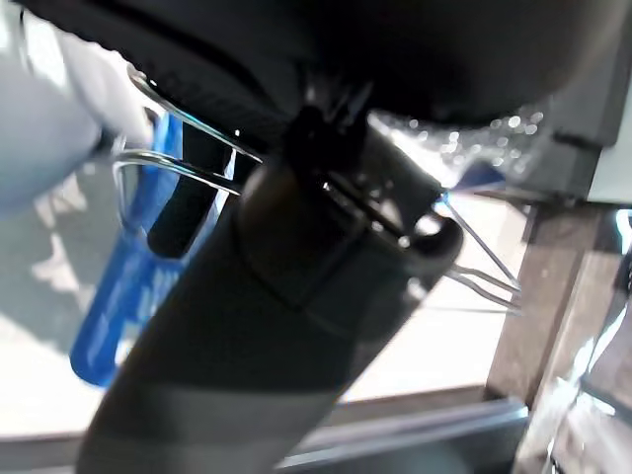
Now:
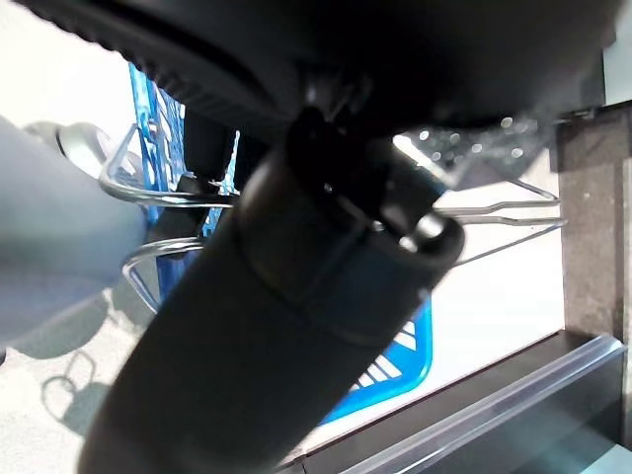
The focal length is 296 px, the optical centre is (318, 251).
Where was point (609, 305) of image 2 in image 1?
[530, 375]
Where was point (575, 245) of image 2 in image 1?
[519, 314]
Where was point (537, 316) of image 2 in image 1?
[465, 364]
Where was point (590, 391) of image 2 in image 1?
[486, 444]
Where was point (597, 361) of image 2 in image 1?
[502, 423]
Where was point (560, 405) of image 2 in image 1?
[455, 447]
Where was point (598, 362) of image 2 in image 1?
[502, 424]
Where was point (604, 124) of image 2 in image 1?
[580, 217]
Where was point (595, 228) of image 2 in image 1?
[541, 304]
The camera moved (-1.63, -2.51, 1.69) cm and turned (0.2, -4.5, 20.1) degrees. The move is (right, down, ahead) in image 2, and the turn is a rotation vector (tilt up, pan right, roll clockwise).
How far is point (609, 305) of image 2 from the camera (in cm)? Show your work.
Match in image 1: (530, 375)
Lens distortion: small
Corrected for the turn = (530, 375) rotated by (-0.2, 4.5, -20.1) degrees = (600, 294)
Disparity in y = 294 - 305 = -11 px
Pixels from centre = 294 - 251 = 43 px
Depth = (focal length * move down - pixels from centre * move ahead) / disparity = (296 * (-2.51) - 43 * 1.69) / (-11) = (-742.96 - 72.67) / (-11) = -815.63 / (-11) = 74.1 cm
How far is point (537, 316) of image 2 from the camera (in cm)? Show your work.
Match in image 1: (465, 364)
Lens distortion: small
Corrected for the turn = (465, 364) rotated by (-0.2, 4.5, -20.1) degrees = (527, 306)
Disparity in x = 527 - 537 = -10 px
Pixels from centre = 527 - 318 = 209 px
Depth = (focal length * move right - pixels from centre * move ahead) / disparity = (296 * (-1.63) - 209 * 1.69) / (-10) = (-482.48 - 353.21) / (-10) = -835.69 / (-10) = 83.6 cm
